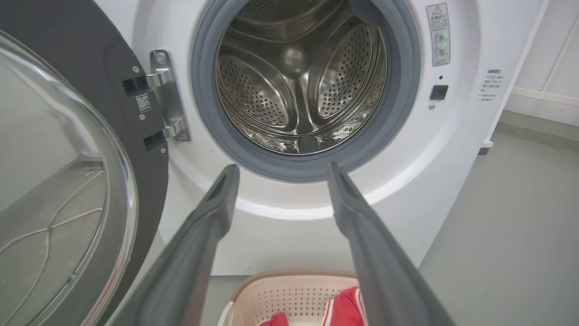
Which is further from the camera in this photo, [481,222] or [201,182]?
[481,222]

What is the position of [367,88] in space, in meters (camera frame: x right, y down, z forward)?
(0.255, -0.223, 0.710)

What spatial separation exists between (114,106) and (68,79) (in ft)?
0.159

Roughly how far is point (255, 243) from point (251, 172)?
179 millimetres

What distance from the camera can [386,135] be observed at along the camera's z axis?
38.0cm

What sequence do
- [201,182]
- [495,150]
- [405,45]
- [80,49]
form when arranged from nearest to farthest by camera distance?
[80,49], [405,45], [201,182], [495,150]

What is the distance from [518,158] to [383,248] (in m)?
1.467

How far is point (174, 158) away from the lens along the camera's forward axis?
38.4cm

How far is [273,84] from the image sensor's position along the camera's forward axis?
2.347ft

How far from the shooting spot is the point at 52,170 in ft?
0.654

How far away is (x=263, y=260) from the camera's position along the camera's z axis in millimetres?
529

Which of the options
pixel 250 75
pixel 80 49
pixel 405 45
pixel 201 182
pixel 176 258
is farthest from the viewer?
pixel 250 75

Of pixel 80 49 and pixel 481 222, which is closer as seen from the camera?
pixel 80 49

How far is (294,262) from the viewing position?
53.7cm

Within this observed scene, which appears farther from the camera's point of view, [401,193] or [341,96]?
[341,96]

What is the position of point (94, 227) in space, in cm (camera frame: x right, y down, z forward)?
(-22.4, 8.0, 25.1)

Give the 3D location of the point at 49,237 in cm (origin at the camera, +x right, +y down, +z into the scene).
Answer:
(-24.5, 8.2, 21.7)

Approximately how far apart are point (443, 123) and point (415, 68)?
112mm

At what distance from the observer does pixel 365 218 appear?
7.3cm

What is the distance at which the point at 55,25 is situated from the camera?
7.38 inches

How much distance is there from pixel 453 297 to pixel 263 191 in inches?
21.04

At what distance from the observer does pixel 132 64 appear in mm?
260

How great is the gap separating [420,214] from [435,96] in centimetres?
24.5
